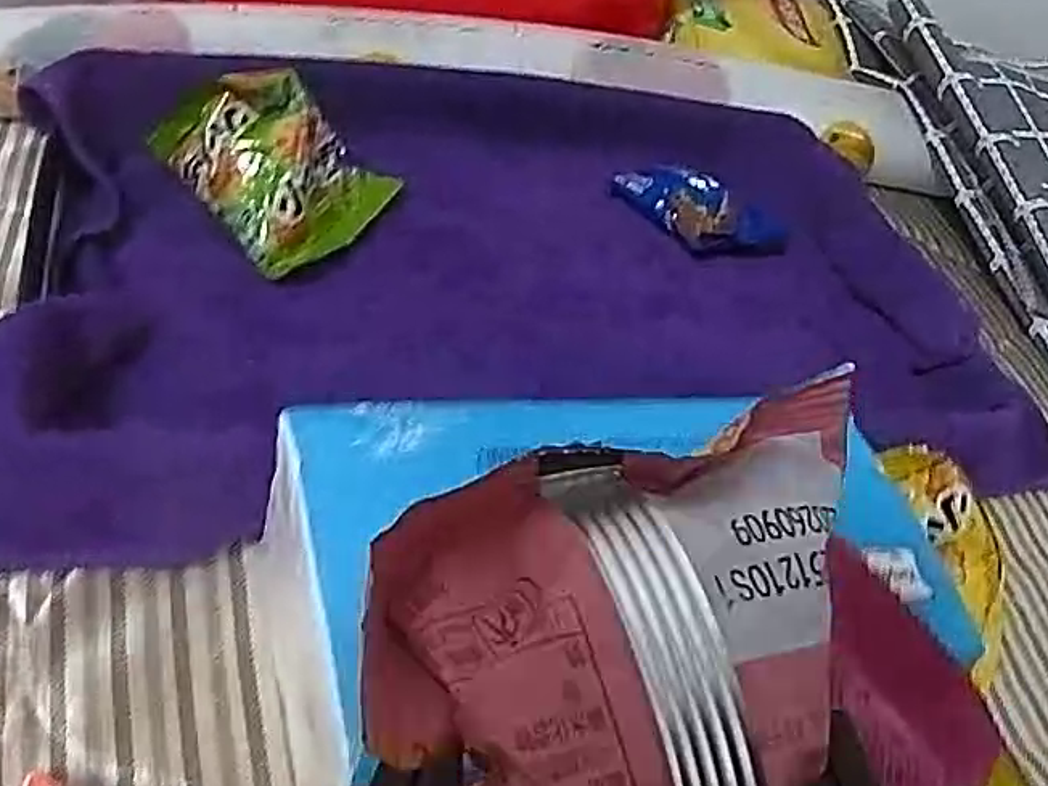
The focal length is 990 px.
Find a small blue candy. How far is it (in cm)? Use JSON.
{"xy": [696, 204], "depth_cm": 40.0}
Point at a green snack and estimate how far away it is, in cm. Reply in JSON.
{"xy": [272, 172], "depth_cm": 29.7}
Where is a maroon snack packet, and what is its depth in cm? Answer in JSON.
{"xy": [592, 749], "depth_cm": 9.0}
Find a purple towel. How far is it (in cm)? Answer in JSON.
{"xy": [479, 269], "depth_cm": 34.3}
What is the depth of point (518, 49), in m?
0.39
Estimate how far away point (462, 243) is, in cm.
35.0
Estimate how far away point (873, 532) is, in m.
0.24
